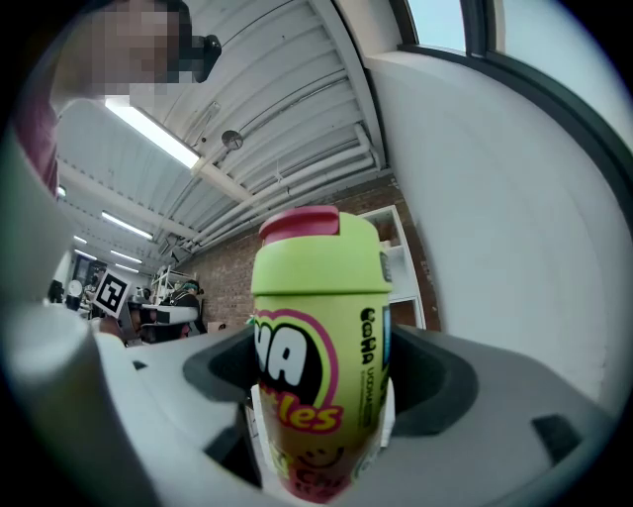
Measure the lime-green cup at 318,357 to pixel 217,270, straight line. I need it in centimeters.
308 centimeters.

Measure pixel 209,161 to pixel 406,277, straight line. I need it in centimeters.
253 centimeters.

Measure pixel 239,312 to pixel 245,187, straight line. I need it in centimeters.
183 centimeters.

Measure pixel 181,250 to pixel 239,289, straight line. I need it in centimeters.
257 centimeters.

